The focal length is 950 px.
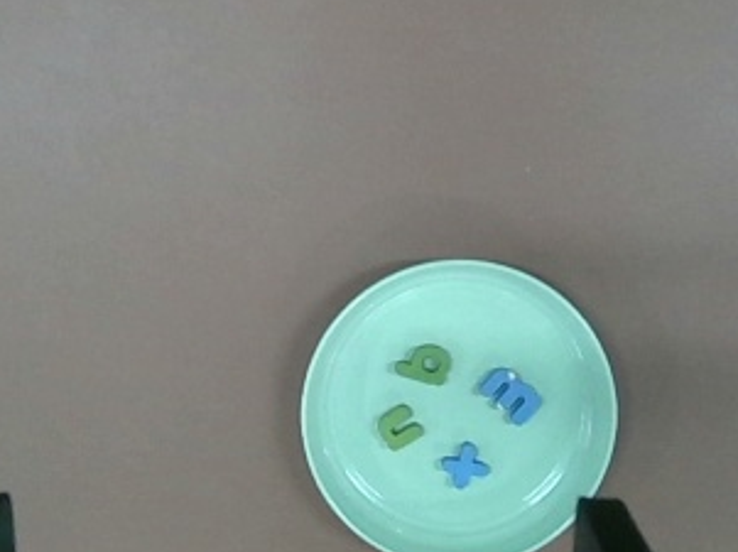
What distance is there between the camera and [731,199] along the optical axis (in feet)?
2.07

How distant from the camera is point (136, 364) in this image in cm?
63.2

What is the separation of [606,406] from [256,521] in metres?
0.24

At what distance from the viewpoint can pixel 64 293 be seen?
62.4 centimetres

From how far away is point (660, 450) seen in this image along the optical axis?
0.65 meters

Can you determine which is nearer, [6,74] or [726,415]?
[6,74]

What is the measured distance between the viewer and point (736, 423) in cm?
64.8

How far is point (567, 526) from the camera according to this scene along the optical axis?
0.62 metres

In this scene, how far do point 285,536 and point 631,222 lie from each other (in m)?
0.31

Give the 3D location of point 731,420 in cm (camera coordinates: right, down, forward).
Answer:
(24.2, 9.6, 64.8)

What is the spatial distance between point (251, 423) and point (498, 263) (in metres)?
0.19

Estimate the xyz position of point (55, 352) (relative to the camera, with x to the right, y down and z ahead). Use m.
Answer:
(-0.207, 0.049, 0.629)

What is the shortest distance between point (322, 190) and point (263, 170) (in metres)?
0.04

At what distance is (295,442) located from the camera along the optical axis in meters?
0.64

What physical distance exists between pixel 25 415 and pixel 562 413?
354 mm

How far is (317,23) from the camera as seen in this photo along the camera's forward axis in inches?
23.91

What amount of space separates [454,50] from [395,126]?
0.206ft

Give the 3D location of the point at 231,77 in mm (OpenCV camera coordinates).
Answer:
(-90, -130, 610)

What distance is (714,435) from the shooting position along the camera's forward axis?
649 mm
